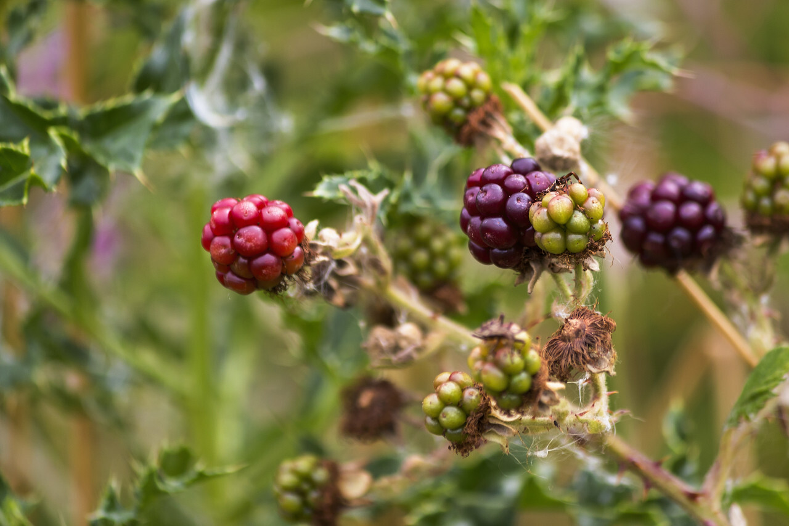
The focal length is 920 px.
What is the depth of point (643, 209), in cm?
16.6
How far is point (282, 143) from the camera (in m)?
0.240
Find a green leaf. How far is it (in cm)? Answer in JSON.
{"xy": [156, 486], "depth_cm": 17.2}
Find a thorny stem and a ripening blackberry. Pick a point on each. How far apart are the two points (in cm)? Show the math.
Thorny stem: pixel (617, 204), depth ~ 17.0 cm
Ripening blackberry: pixel (673, 222), depth ~ 16.3 cm
Difference across the image ~ 0.9 cm
Depth difference = 17.0 - 16.3 = 0.7 cm
Total distance = sqrt(difference across the image**2 + depth difference**2) = sqrt(0.9**2 + 0.7**2) = 1.1 cm
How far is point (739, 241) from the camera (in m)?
0.169
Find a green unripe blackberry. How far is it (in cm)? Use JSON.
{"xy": [505, 363], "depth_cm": 13.3}
